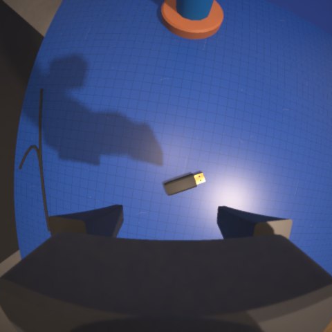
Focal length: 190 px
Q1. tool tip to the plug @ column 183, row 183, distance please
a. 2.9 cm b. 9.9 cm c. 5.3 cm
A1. b.

